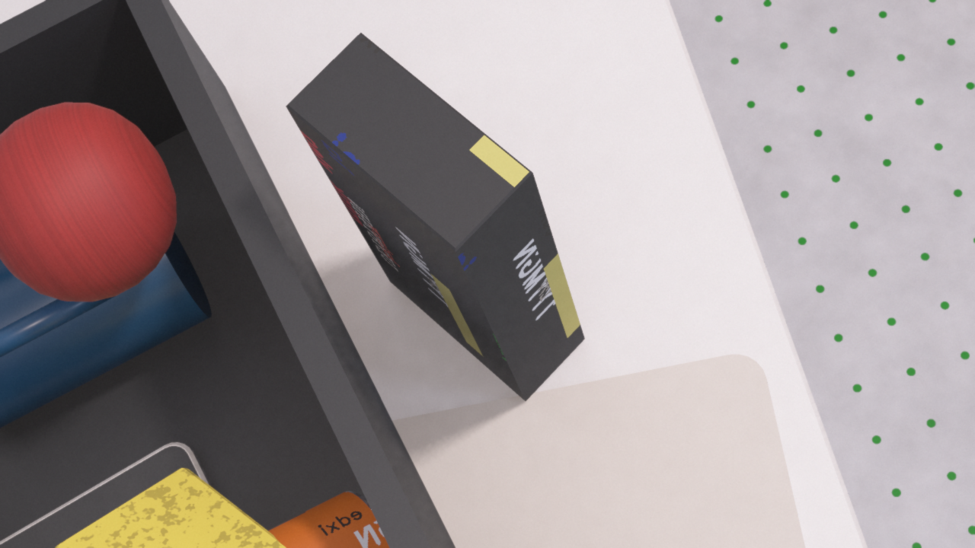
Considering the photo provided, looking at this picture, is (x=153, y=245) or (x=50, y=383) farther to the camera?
(x=50, y=383)

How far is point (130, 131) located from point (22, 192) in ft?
0.16

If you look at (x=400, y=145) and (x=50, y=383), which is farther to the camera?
(x=50, y=383)

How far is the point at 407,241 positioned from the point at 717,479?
0.17 metres

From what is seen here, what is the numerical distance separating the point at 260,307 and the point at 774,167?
830 millimetres

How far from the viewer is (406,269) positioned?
0.67m

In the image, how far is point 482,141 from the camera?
22.15 inches

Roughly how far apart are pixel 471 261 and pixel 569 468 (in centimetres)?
16.4

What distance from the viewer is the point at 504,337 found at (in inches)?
25.21

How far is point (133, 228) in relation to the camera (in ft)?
2.04

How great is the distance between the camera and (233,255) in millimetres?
756

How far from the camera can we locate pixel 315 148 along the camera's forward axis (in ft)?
1.98

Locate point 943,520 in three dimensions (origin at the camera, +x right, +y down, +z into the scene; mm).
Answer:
(370, 200, 1354)

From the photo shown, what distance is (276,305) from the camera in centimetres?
61.5

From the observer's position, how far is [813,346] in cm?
142.2

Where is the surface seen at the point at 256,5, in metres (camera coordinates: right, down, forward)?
(-0.112, -0.130, 0.806)

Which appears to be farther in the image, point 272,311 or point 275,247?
point 272,311
